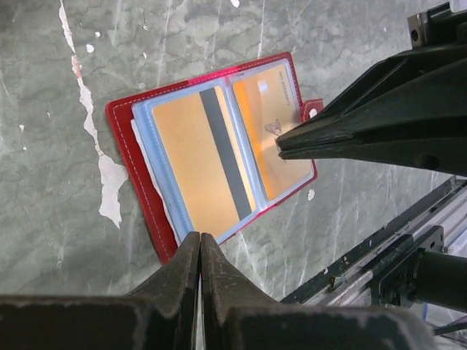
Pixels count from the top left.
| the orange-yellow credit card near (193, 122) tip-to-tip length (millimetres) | 85 |
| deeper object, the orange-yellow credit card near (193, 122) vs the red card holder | orange-yellow credit card |
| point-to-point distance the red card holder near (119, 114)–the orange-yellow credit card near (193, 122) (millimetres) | 44 |
